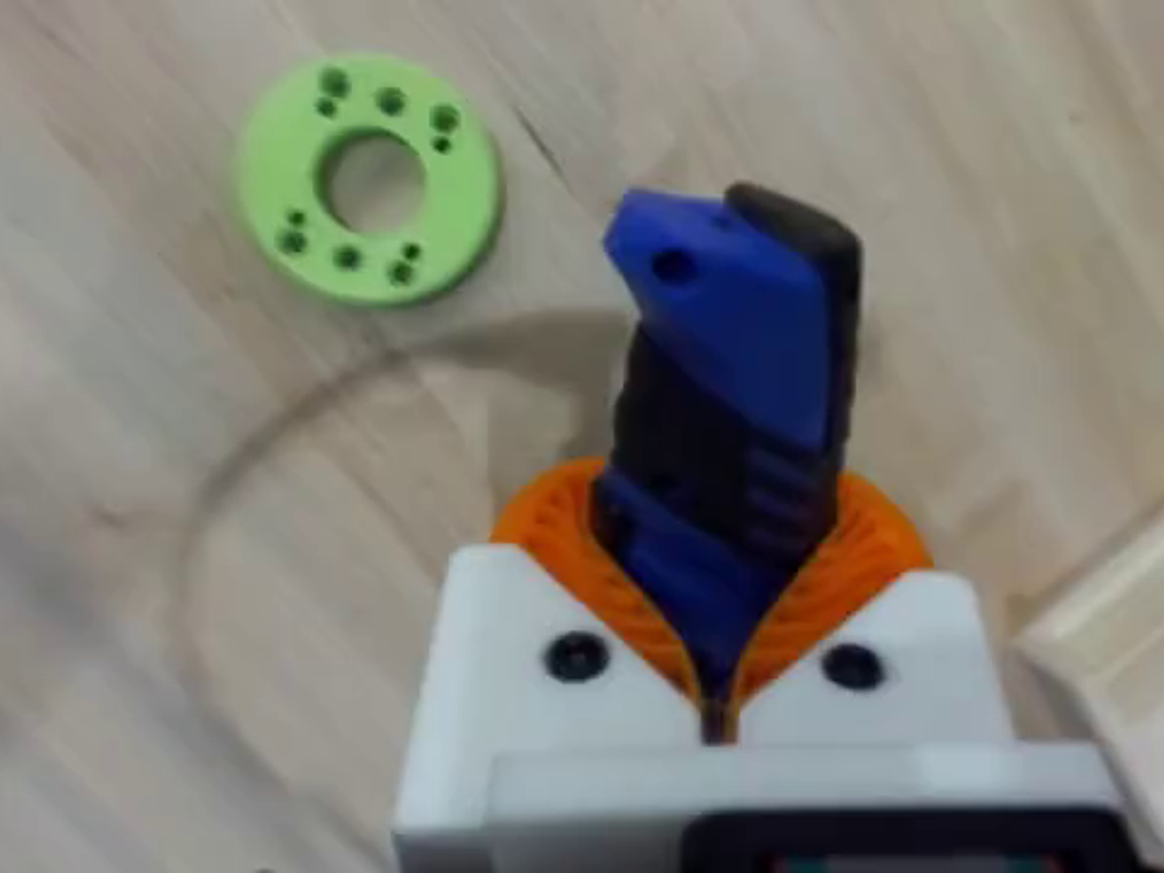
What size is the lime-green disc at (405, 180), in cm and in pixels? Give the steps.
Actual span ≈ 8.8 cm
Edge pixels: (238, 180), (498, 180)
Span in pixels = 498 - 238 = 260 px
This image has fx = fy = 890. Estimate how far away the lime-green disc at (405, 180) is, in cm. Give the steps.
Depth = focal length × actual span / span in pixels = 890 × 8.8 / 260 = 30.1 cm
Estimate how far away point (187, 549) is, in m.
0.332
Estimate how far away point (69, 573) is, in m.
0.325
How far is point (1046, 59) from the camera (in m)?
0.380
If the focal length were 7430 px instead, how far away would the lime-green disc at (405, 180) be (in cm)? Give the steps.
Depth = focal length × actual span / span in pixels = 7430 × 8.8 / 260 = 251.5 cm
